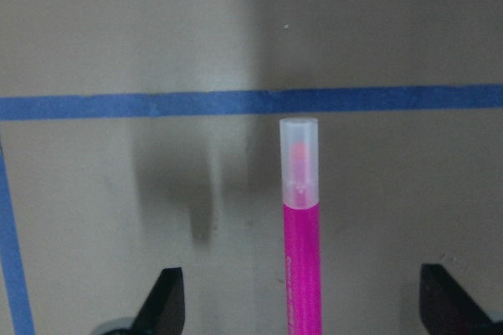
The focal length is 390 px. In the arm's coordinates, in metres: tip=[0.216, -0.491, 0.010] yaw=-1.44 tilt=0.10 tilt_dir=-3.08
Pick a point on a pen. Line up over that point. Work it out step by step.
Pen: pixel (300, 250)
Where the gripper would land: (297, 264)
Offset right in the picture ≈ 0.001 m
Offset up in the picture ≈ 0.007 m
Picture right, in the arm's axes = (cos(yaw), sin(yaw)) = (cos(-1.44), sin(-1.44)) = (0.130, -0.991)
Picture up, in the arm's axes = (-sin(yaw), cos(yaw)) = (0.991, 0.130)
Move = offset right × picture right + offset up × picture up = 0.001 × (0.130, -0.991) + 0.007 × (0.991, 0.130) = (0.007, 0.000) m
Goal = tip + move = (0.216, -0.491) + (0.007, 0.000) = (0.223, -0.491) m
Length of the move = √(0.007² + 0.000²) = 0.007 m
Lined up before moving (within 0.02 m)? 0.007 < 0.02, so yes
